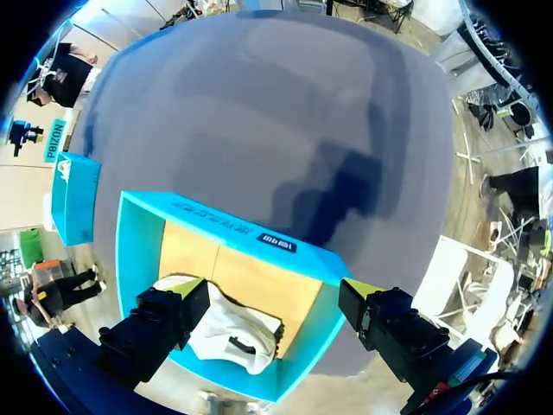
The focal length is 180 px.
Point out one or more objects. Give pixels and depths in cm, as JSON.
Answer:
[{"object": "sneaker", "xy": [234, 332], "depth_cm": 25.3}]

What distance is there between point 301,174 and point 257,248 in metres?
0.173

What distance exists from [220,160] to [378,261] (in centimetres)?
36.8

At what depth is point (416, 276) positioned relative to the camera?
29.2cm

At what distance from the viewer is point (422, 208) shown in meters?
0.287

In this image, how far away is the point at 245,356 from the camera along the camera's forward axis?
0.270m

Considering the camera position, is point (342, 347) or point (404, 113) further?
point (342, 347)

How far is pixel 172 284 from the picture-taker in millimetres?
313

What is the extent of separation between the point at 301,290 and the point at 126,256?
34.4 cm

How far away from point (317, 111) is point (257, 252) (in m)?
0.285

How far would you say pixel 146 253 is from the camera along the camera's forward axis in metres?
0.313

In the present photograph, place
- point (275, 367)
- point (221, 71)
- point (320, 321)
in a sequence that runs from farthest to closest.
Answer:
point (221, 71), point (275, 367), point (320, 321)

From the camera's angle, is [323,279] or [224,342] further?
[224,342]

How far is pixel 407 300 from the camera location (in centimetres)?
6.1

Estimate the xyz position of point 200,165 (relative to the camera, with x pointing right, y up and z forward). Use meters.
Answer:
(-0.152, 0.095, 0.346)

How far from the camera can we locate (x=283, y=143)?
0.322 metres

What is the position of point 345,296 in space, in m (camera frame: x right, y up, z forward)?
(0.043, -0.053, 0.098)

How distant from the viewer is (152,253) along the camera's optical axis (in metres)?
0.333
